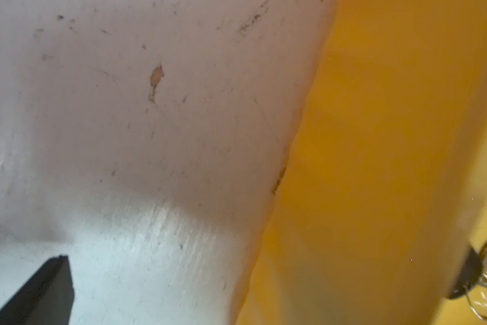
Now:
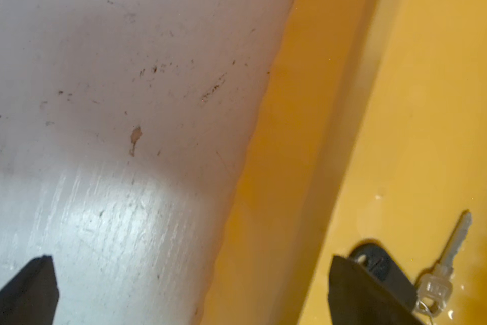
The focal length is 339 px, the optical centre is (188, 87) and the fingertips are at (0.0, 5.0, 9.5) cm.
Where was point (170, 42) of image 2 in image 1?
out of view
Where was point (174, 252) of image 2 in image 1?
[200, 219]
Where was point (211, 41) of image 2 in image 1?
out of view
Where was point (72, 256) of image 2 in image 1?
[78, 222]
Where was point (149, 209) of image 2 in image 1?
[172, 167]
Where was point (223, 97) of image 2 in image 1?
[265, 30]
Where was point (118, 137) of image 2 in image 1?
[134, 77]
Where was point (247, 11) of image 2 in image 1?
out of view
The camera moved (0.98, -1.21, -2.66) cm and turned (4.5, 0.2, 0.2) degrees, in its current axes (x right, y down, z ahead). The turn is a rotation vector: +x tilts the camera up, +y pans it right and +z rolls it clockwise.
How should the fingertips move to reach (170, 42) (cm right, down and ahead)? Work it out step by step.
Match in image 1: out of view, so can't triangulate
Depth ≈ 12.5 cm
Right of the camera = (x - centre x) * depth / focal length = (170 - 188) * 12.5 / 339 = -0.7 cm
Down from the camera = (y - centre y) * depth / focal length = (42 - 87) * 12.5 / 339 = -1.7 cm
From the fingertips = (right, down, depth) - fingertips = (-0.7, -1.7, 12.5) - (0.0, 5.0, 9.5) = (-0.7, -6.7, 3.0) cm
Between the fingers? no
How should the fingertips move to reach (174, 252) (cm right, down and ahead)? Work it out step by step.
Match in image 1: (200, 219)
Lens distortion: small
With the camera's turn undone = (200, 219) rotated by (-4.5, -0.2, -0.2) degrees = (200, 251)
Shift in x = 200 - 174 = 26 px
Pixels from centre = 200 - 188 = 12 px
Depth = (focal length * move right - pixels from centre * move ahead) / shift = (339 * 0.98 - 12 * (-2.66)) / 26 = (332.22 - (-31.92)) / 26 = 364.14 / 26 = 14.0 cm
Right of the camera ≈ -0.6 cm
Down from the camera ≈ 6.4 cm
From the fingertips = (right, down, depth) - fingertips = (-0.6, 6.4, 14.0) - (0.0, 5.0, 9.5) = (-0.6, 1.4, 4.5) cm
Between the fingers? no
